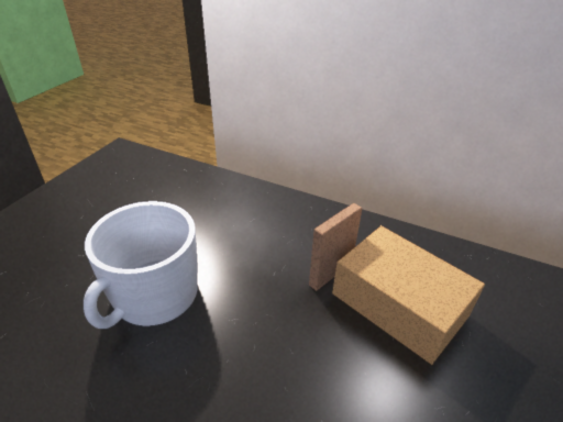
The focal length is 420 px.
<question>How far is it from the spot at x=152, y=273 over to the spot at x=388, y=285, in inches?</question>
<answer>8 inches</answer>
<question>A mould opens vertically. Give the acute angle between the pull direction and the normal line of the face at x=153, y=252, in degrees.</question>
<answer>83 degrees</answer>
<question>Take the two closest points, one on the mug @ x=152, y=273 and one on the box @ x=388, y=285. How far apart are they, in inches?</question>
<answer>5 inches</answer>
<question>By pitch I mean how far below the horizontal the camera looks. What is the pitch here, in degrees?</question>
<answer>39 degrees</answer>
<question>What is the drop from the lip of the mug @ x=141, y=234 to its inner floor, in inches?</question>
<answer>3 inches</answer>
